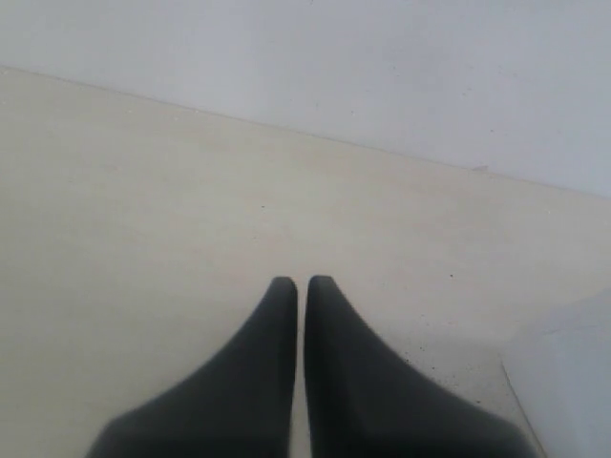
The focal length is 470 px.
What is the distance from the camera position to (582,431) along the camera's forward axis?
302 mm

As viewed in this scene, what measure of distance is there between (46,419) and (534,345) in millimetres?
330

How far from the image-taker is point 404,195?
1.976 feet

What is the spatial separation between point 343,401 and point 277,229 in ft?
1.375

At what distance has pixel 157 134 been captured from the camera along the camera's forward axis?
593mm

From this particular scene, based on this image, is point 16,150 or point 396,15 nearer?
point 16,150

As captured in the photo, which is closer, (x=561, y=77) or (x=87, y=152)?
(x=87, y=152)

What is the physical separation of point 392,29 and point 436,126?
152mm

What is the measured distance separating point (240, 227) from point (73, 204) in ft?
0.510

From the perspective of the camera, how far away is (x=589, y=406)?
30.2 centimetres

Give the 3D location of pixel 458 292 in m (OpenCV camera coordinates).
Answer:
(0.151, 0.082, 0.459)

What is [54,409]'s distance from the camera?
27.9 centimetres

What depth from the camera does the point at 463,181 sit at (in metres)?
0.669

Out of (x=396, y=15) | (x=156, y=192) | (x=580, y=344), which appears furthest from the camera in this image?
(x=396, y=15)

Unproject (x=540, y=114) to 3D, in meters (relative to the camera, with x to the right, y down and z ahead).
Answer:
(0.328, -0.129, 0.657)

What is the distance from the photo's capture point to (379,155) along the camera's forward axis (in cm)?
68.5

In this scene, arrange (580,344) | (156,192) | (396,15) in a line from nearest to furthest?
(580,344), (156,192), (396,15)

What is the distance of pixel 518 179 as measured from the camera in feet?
2.334

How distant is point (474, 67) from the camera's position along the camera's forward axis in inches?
24.69

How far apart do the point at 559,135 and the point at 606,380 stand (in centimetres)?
46.3

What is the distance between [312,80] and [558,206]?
39.0cm

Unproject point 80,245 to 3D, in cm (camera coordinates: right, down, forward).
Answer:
(-18.8, 3.2, 40.0)

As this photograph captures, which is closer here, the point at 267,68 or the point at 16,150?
the point at 16,150
